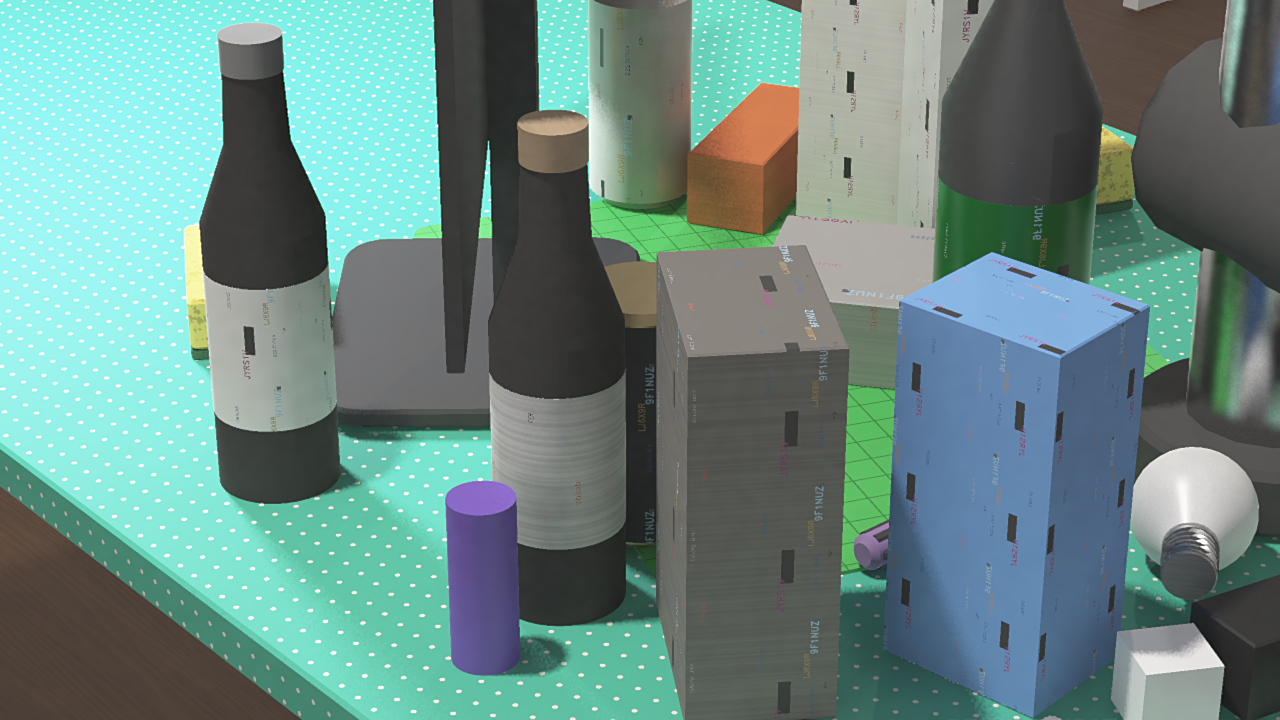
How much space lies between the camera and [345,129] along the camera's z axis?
1.756 metres

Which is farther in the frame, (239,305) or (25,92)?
(25,92)

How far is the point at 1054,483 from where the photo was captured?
3.597 feet

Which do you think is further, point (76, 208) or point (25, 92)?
point (25, 92)

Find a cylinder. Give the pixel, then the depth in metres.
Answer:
(483, 577), 1.154 metres

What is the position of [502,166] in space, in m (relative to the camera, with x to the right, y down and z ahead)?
(-0.072, -0.101, 1.404)

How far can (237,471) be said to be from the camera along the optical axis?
4.299ft

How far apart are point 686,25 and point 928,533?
0.527 metres

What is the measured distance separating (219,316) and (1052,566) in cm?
41.7

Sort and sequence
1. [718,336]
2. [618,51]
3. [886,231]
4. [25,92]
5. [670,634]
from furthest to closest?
[25,92] → [618,51] → [886,231] → [670,634] → [718,336]

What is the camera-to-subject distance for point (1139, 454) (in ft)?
4.292

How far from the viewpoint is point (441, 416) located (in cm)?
137.6

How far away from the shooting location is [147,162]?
5.596 feet

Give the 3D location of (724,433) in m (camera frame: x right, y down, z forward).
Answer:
(0.034, 0.029, 1.078)

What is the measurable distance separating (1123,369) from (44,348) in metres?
0.633

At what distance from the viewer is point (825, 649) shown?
1.130m

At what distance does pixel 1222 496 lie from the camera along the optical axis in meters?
1.218

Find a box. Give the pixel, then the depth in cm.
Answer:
[749,482], 109.0 cm

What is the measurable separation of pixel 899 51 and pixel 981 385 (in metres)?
0.469
